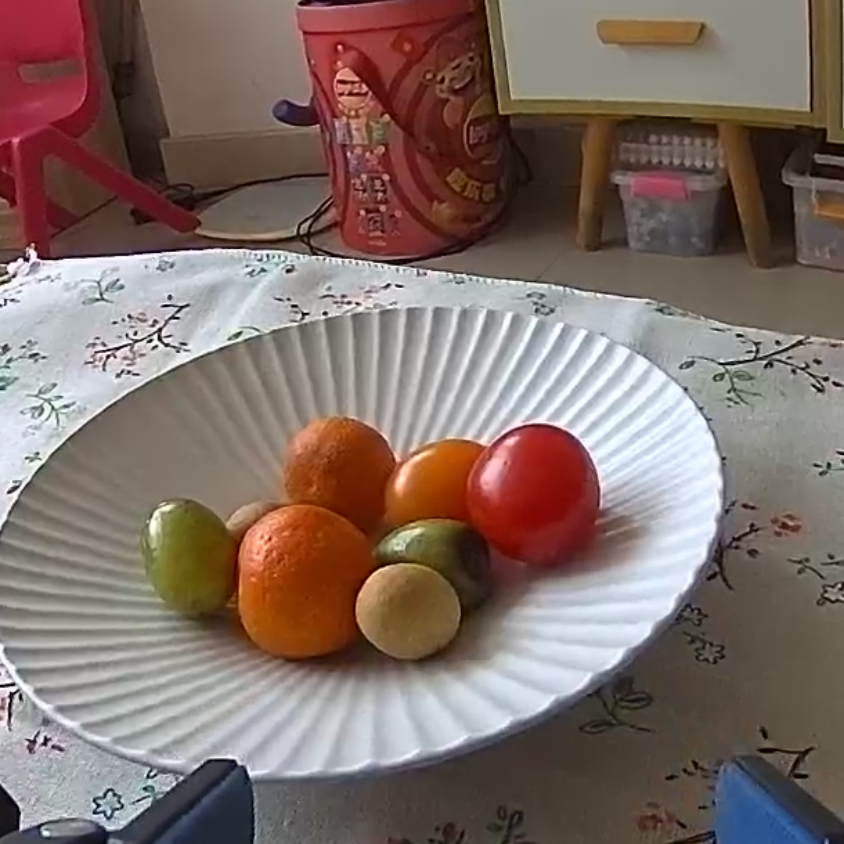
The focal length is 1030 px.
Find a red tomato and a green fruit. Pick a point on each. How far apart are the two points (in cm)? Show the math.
Red tomato: pixel (533, 487), depth ≈ 27.4 cm
Green fruit: pixel (187, 549), depth ≈ 27.8 cm
Gap in the image plane ≈ 9.7 cm
Depth gap = 27.8 - 27.4 = 0.4 cm
Total distance = √(gap in the image plane² + depth gap²) = √(9.7² + 0.4²) = 9.7 cm
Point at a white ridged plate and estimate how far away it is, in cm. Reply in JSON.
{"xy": [157, 686], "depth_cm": 25.2}
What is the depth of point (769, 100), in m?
1.041
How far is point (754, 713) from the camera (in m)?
0.261
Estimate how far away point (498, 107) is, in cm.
116.8
